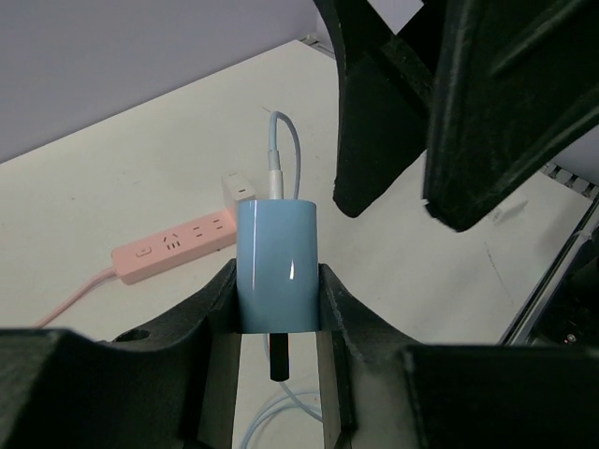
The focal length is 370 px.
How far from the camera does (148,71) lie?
0.669 meters

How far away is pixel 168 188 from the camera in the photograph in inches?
22.24

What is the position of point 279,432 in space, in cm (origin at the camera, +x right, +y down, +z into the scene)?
(-0.4, 4.1, 7.2)

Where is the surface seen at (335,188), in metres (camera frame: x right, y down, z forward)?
(0.018, -0.018, 0.173)

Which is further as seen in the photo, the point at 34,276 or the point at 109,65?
the point at 109,65

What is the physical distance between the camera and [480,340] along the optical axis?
439 mm

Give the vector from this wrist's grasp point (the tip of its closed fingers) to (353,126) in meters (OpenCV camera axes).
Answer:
(0.031, -0.064, 0.021)

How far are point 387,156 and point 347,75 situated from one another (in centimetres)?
4.2

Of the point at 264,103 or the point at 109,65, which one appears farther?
the point at 264,103

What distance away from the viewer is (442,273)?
19.45 inches

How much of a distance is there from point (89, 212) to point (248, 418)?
55.5cm

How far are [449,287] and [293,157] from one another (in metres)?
0.318

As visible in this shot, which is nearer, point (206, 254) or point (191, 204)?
point (206, 254)

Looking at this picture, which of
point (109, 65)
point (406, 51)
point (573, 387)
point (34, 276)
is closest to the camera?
point (573, 387)

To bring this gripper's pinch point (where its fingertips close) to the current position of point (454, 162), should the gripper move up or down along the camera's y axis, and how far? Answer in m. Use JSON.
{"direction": "up", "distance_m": 0.032}

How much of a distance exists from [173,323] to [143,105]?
71.1 centimetres

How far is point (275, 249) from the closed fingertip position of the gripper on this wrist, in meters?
0.038

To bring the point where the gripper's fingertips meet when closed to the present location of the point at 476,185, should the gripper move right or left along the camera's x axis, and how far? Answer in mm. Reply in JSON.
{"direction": "right", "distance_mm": 47}

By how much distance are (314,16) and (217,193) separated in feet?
1.939

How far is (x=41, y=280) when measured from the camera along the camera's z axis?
460mm

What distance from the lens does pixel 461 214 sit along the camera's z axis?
0.277 feet

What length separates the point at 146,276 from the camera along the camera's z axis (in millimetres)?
464

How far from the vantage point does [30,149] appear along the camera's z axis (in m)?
0.602

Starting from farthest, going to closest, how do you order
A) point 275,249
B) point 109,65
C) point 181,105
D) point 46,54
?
1. point 181,105
2. point 109,65
3. point 46,54
4. point 275,249

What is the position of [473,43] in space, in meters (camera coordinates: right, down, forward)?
(0.039, -0.041, 0.081)

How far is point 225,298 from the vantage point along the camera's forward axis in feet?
0.327
